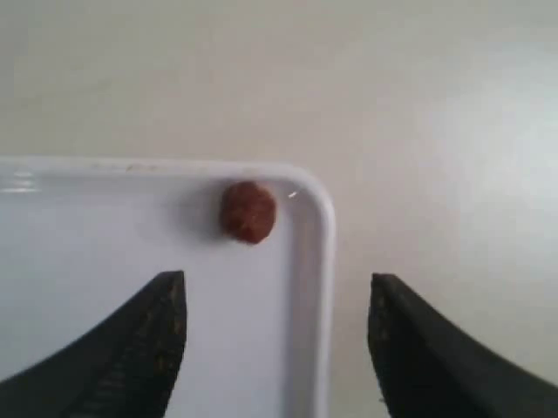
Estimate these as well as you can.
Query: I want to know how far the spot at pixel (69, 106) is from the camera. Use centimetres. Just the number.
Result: 17.6
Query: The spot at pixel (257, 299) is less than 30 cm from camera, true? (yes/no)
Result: Yes.
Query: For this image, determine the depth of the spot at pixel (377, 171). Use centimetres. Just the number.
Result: 22.7
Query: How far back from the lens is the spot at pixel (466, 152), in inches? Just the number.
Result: 9.7
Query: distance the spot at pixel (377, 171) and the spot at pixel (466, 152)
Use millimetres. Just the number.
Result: 60
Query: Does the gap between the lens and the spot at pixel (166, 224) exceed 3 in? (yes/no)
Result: Yes.
